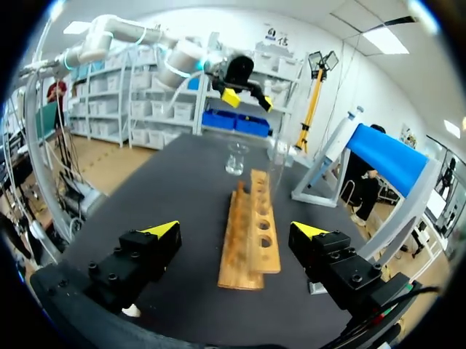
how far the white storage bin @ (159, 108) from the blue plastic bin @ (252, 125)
129.9 cm

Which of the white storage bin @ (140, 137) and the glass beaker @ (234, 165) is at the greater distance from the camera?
the white storage bin

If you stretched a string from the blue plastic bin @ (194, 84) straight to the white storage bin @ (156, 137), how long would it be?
92.4 cm

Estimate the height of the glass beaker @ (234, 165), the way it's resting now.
8.1 cm

